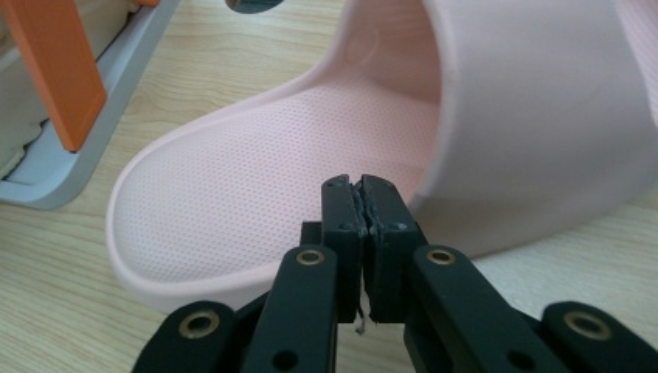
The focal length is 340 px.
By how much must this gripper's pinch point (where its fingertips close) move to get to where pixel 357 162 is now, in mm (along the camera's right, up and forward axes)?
(5, 18, 44)

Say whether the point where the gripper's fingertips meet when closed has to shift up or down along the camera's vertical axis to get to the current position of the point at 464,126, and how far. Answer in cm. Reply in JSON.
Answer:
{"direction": "up", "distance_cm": 2.1}

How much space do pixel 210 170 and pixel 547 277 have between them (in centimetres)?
15.3

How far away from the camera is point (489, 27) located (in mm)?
80

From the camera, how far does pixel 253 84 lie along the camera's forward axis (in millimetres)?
195

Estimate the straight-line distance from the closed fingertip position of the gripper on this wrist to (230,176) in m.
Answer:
0.074

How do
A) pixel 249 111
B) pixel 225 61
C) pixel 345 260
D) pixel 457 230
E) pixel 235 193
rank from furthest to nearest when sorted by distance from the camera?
pixel 225 61 → pixel 249 111 → pixel 235 193 → pixel 457 230 → pixel 345 260

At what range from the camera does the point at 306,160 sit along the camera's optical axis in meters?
0.161

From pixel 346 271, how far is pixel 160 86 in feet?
0.612

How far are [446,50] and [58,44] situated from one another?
7.22 inches

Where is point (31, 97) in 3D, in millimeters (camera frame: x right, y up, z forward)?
(-160, 48, 181)

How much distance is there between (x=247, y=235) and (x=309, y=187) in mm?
34

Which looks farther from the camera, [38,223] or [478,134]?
[38,223]

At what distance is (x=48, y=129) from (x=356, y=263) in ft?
0.681

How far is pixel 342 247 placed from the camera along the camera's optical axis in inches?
3.08

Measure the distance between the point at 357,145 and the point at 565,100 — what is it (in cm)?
9.0

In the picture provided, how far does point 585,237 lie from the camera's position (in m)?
0.135

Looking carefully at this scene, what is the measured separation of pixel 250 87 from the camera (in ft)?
0.639

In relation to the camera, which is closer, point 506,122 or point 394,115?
point 506,122

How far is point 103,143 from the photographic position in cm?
19.4

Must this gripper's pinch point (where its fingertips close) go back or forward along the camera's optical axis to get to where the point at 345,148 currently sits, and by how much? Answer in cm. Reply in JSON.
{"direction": "forward", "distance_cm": 5.0}

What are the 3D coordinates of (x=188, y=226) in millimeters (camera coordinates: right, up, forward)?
(-61, -17, 146)

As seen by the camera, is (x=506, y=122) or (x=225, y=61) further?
(x=225, y=61)

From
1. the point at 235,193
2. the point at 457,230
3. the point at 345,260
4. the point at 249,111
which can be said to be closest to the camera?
the point at 345,260

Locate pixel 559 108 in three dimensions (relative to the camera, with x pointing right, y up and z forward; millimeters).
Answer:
(58, 20, 84)

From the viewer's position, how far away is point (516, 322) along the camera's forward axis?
54mm

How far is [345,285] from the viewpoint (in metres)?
0.079
